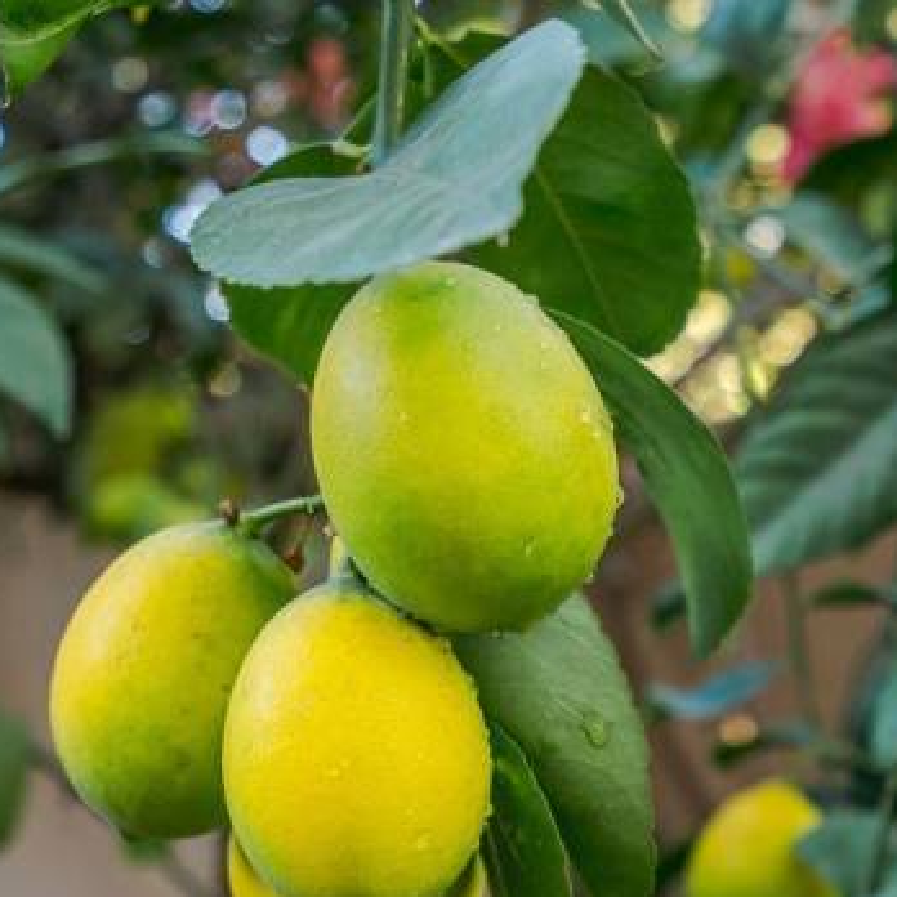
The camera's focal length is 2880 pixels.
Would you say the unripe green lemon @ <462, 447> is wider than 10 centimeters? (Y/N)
N

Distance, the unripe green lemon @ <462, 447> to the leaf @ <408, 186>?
4.6 centimeters

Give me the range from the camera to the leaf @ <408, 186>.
46.6 centimeters

